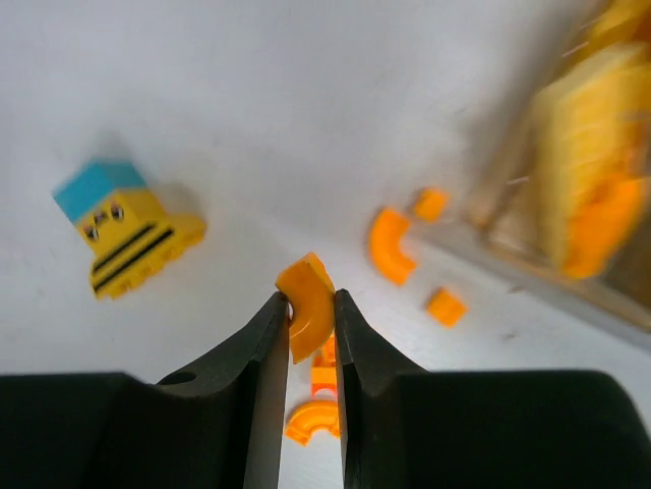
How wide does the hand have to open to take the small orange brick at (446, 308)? 18 millimeters.
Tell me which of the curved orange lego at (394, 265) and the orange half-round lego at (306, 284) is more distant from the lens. The curved orange lego.
